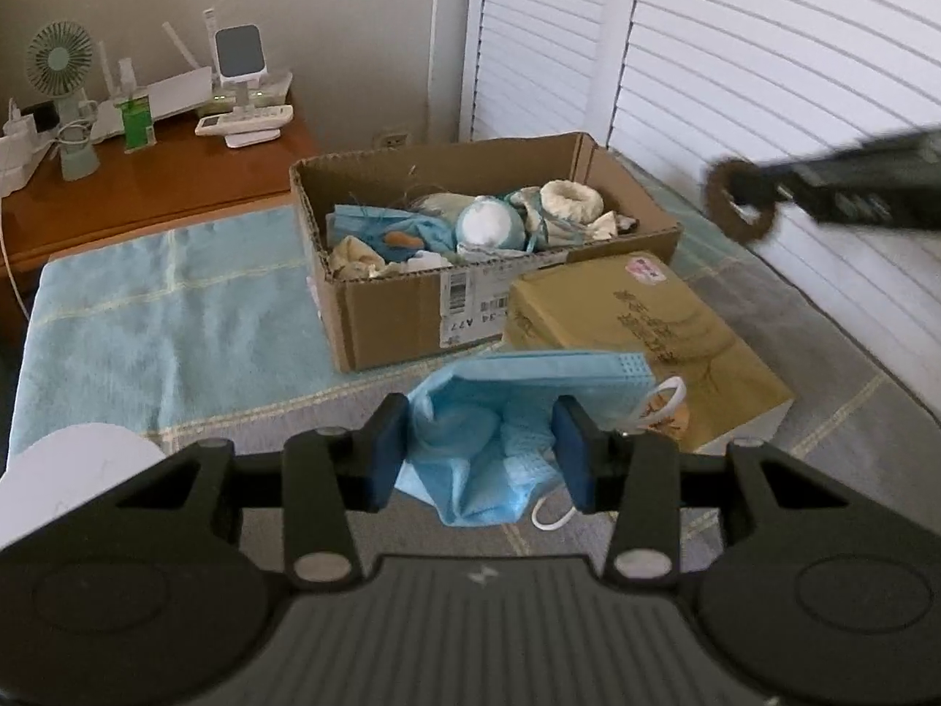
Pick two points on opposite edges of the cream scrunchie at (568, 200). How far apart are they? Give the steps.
Actual span: about 4.4 cm
Edges: (540, 193), (602, 210)
Span in the image = sqrt((602 - 540)^2 + (210 - 193)^2) = 64 px
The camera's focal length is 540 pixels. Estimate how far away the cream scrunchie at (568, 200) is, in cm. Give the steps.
Depth = focal length * actual span / span in the image = 540 * 4.4 / 64 = 37.1 cm
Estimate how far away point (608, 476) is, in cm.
9.8
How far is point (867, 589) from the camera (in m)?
0.043
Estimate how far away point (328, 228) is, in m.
0.334
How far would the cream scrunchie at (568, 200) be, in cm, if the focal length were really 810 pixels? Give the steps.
Depth = focal length * actual span / span in the image = 810 * 4.4 / 64 = 55.7 cm
